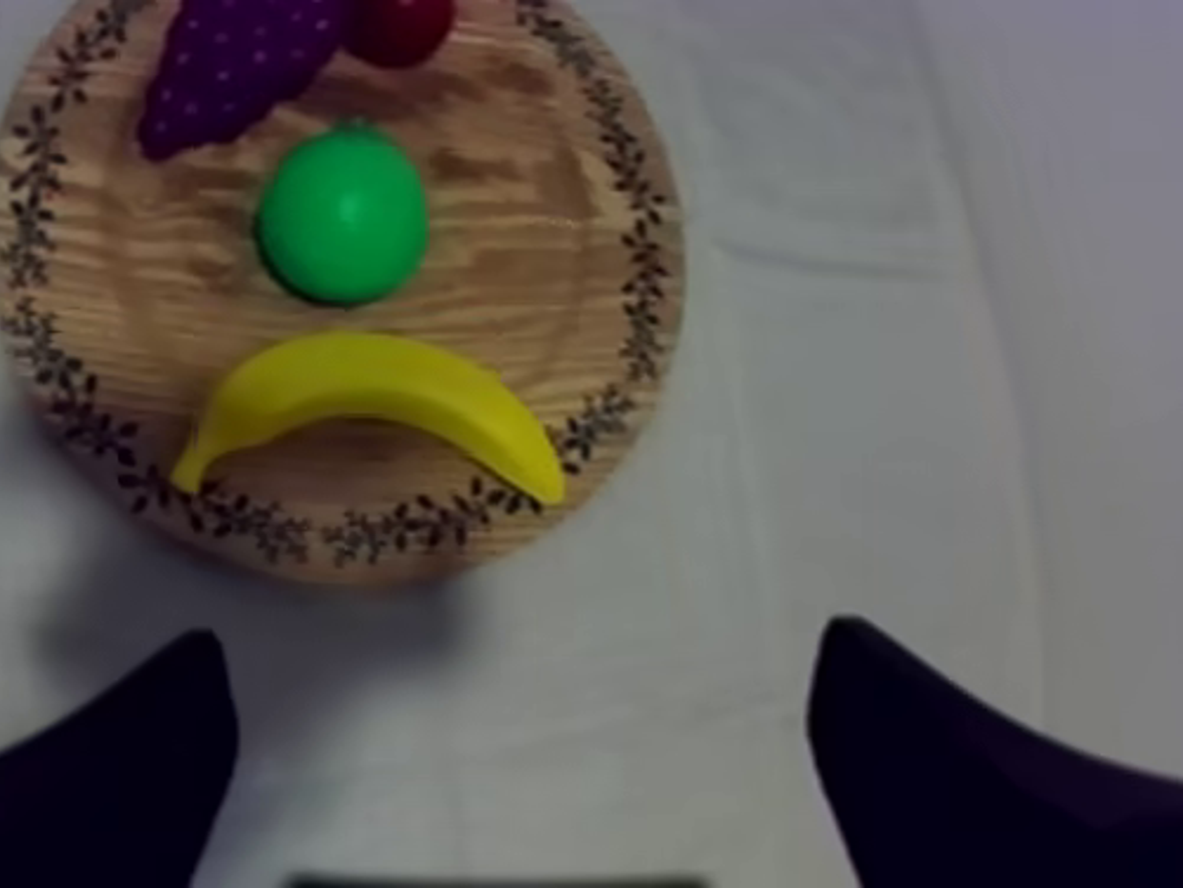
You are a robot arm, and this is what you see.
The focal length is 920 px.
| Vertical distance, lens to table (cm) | 35.0 |
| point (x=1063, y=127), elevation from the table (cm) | 7.4 |
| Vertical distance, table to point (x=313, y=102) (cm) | 0.0 |
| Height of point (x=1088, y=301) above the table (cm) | 6.3 |
